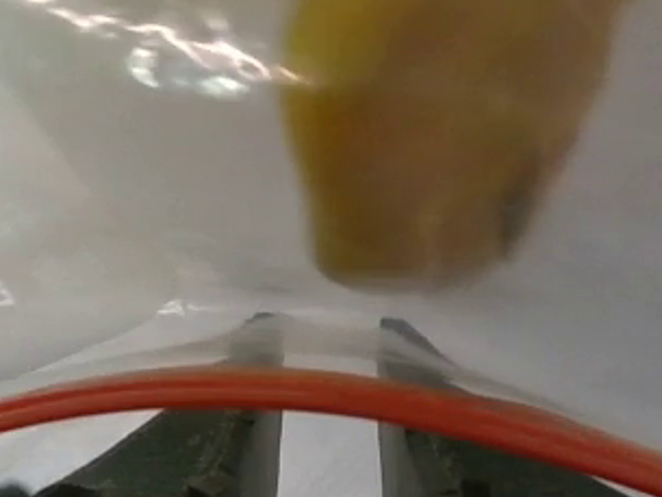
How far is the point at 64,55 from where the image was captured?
201mm

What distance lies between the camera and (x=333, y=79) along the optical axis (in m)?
0.19

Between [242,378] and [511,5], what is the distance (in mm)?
117

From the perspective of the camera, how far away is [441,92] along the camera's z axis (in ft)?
0.62

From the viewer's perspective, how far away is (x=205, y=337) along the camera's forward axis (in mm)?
204

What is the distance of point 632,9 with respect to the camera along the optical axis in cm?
18.4

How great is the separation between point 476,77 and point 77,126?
0.10m

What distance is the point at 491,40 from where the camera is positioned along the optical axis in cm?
18.8

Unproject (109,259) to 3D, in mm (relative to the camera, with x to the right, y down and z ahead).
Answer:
(-54, 3, 208)

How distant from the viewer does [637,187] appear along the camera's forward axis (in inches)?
7.58

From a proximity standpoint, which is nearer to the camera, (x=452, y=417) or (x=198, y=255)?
(x=452, y=417)

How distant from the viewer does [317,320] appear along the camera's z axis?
0.20 metres

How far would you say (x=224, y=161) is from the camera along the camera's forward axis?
200 millimetres

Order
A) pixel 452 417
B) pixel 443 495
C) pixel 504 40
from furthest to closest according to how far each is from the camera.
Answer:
pixel 504 40, pixel 452 417, pixel 443 495

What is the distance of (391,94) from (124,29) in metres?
0.07

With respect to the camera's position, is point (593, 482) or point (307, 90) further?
point (307, 90)

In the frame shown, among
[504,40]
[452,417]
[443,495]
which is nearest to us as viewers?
[443,495]

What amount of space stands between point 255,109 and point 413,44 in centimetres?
4.0

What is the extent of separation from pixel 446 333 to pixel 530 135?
4.9 cm

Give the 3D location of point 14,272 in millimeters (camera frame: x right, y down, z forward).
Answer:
(-79, 6, 212)

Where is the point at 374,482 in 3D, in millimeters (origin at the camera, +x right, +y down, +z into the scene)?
(10, 54, 197)
